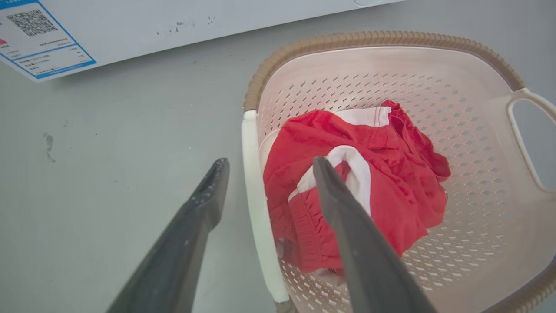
Tell me the depth offset from the spot at pixel (170, 14) to the spot at pixel (172, 104). Use centimetres. No need to be exact. Digits only. Answer: 7
Give the depth of the spot at pixel (356, 154) relative to the camera. Use centimetres. No need to be exact. Digits only. Answer: 24
Let me know the depth of the spot at pixel (288, 148). Use centimetres. No need to be exact. Digits only. Answer: 28
